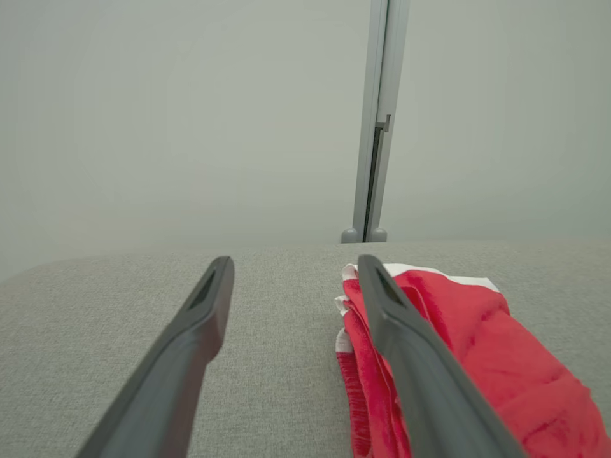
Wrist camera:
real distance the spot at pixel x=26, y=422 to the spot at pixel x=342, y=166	65.6 cm.
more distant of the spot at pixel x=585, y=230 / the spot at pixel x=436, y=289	The spot at pixel x=585, y=230.
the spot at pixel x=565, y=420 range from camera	15.9 cm.
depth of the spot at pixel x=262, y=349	25.5 cm.
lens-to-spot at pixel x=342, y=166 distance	72.5 cm.
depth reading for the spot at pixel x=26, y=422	19.8 cm.
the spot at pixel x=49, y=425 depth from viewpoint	19.7 cm.
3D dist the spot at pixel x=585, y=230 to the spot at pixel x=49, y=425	114.6 cm.
